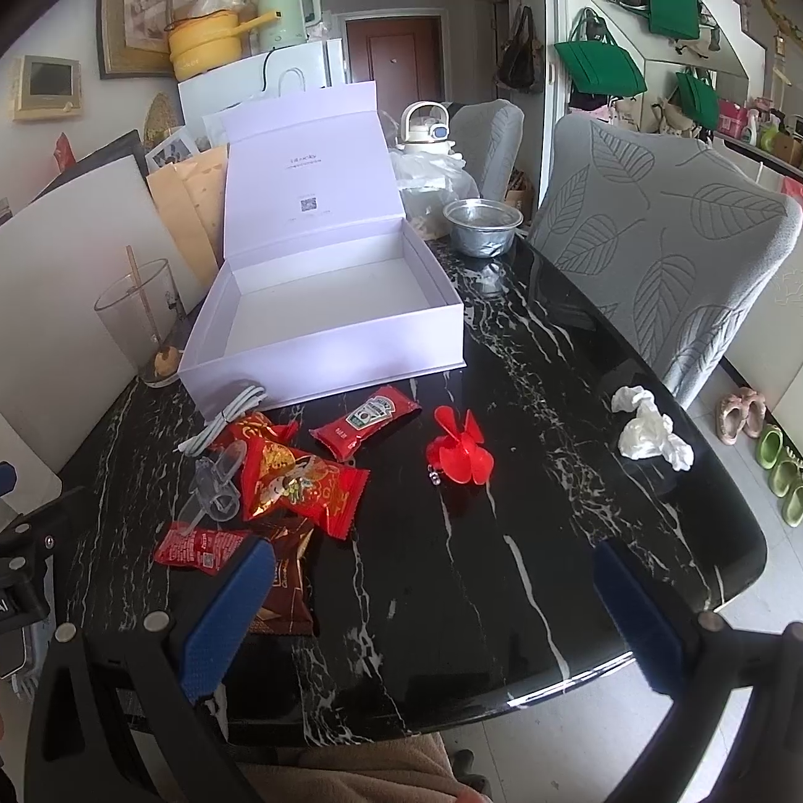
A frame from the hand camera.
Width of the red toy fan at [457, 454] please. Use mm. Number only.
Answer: 37
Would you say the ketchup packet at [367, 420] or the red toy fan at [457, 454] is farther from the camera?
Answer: ketchup packet
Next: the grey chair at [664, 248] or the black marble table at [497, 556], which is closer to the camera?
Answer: black marble table
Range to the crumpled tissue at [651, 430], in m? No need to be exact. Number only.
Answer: 0.24
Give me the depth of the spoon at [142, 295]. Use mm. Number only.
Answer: 247
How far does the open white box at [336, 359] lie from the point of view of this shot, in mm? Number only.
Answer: 275
